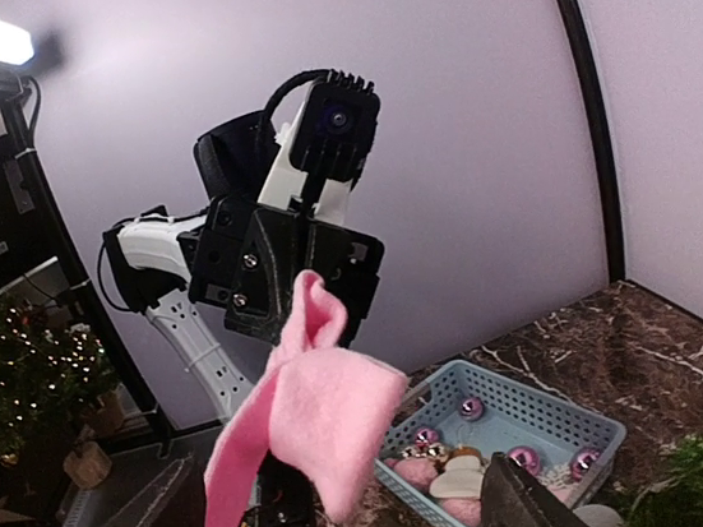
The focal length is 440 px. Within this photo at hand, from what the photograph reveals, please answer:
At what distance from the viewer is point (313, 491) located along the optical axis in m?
0.57

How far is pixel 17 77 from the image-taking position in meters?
0.53

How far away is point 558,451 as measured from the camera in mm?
497

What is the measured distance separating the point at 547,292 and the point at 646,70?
0.48 meters

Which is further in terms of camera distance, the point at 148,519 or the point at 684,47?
the point at 684,47

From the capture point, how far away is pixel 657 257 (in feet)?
2.34

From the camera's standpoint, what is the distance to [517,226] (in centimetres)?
79.0

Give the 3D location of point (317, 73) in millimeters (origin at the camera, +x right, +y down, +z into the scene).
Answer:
(-19, -104, 225)

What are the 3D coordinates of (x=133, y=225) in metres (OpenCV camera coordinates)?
(-0.264, -0.047, 0.484)

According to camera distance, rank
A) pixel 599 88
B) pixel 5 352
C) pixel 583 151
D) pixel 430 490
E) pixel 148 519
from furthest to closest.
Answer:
pixel 583 151, pixel 599 88, pixel 5 352, pixel 430 490, pixel 148 519

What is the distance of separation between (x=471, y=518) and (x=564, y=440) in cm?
16.8

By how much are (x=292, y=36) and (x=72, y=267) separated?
0.54 m

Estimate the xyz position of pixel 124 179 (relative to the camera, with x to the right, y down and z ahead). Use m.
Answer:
(-0.374, -0.139, 0.645)

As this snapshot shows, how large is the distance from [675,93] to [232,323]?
28.62 inches

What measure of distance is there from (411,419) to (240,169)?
44.8cm

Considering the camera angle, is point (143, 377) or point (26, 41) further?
point (143, 377)

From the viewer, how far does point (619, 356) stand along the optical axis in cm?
61.2

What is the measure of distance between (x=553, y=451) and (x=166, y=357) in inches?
26.24

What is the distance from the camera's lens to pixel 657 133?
609mm

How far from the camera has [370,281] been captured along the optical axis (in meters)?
0.25

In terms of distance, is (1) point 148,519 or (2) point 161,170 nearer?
(1) point 148,519

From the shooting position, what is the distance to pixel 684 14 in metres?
0.44

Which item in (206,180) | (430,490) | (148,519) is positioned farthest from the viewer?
(430,490)
